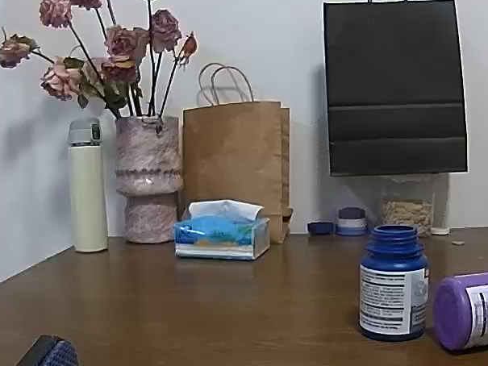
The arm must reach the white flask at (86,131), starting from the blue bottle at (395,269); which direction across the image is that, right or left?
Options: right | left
left

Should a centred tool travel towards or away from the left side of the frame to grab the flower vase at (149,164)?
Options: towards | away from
towards

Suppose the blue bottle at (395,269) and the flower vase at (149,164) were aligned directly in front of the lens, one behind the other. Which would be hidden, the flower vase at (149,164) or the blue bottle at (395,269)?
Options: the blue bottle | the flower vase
the flower vase

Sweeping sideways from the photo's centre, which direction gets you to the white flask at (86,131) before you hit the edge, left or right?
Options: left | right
left

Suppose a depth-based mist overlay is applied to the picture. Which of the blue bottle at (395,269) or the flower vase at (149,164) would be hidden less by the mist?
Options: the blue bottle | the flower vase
the blue bottle

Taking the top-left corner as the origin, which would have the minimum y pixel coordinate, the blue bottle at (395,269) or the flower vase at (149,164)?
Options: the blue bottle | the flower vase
the flower vase

